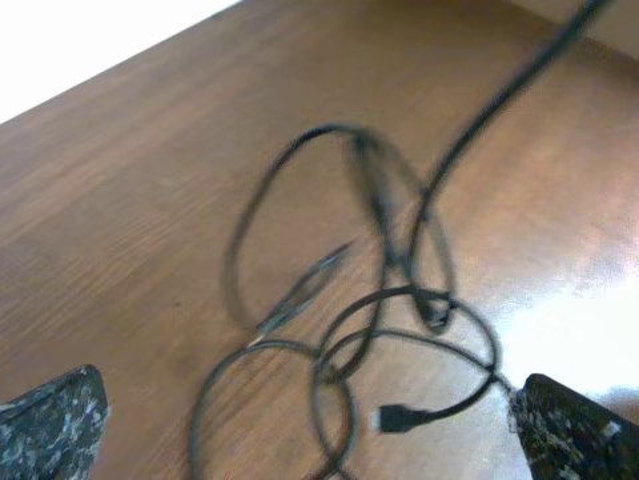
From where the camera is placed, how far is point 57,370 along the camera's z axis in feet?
1.131

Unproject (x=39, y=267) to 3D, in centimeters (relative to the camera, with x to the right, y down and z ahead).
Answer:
(-25.5, 2.5, 39.2)

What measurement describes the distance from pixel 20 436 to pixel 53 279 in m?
0.372

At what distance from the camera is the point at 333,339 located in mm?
387

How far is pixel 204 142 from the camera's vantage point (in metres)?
0.502

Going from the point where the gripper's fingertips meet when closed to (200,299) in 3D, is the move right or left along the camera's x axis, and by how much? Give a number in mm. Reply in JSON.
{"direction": "left", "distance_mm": 107}

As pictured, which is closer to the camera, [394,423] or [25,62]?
[394,423]

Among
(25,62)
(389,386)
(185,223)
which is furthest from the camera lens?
(25,62)

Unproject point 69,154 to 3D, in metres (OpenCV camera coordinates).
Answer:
(-0.272, -0.094, 0.468)

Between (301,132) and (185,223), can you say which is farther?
(301,132)

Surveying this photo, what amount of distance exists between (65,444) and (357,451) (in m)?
0.298

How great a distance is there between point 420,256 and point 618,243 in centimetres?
24.5

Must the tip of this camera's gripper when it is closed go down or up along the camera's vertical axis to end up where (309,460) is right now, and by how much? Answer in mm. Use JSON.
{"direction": "down", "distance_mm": 135}

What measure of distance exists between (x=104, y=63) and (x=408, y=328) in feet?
1.611

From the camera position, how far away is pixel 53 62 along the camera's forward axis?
0.493m

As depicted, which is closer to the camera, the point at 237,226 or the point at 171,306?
the point at 171,306

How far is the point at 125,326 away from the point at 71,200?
15.6 cm

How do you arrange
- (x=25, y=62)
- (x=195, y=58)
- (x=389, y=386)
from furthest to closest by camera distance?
(x=195, y=58), (x=25, y=62), (x=389, y=386)

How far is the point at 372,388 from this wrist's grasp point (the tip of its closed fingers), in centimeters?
29.0

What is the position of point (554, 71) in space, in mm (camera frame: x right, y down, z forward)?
(372, -267, 678)

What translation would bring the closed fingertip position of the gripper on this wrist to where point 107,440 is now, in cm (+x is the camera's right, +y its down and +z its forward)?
(-15.8, 11.6, 22.6)

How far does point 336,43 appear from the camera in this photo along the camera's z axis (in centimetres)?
64.6

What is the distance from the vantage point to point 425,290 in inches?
16.60

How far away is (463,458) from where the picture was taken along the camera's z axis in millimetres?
345

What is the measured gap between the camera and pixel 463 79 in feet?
2.076

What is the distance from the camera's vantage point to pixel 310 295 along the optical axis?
40.8 centimetres

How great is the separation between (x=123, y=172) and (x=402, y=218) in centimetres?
30.6
